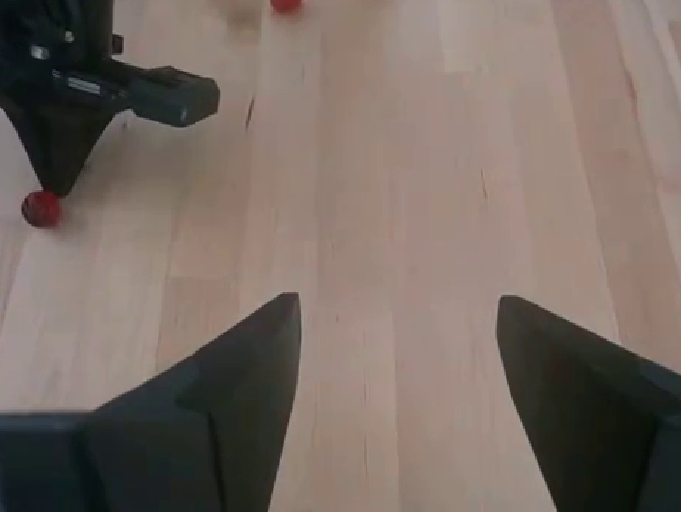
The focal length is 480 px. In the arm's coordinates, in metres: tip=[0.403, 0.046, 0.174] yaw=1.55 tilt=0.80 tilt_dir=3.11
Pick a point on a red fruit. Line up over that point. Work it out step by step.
Red fruit: at (40, 204)
Spot straight below the gripper: (373, 411)
Offset right in the image ~ -0.212 m
Offset up in the image ~ 0.122 m
Image right, in the arm's axes = (cos(yaw), sin(yaw)) = (cos(1.55), sin(1.55)) = (0.021, 1.000)
Image up, in the arm's axes = (-sin(yaw), cos(yaw)) = (-1.000, 0.021)
Move = offset right * image right + offset up * image up = -0.212 * (0.021, 1.000) + 0.122 * (-1.000, 0.021) = (-0.126, -0.209) m
Goal = tip + move = (0.403, 0.046) + (-0.126, -0.209) = (0.277, -0.163) m
Length of the move = sqrt((-0.126)**2 + (-0.209)**2) = 0.244 m
Lined up already (within 0.02 m)? 0.244 >= 0.02, so no
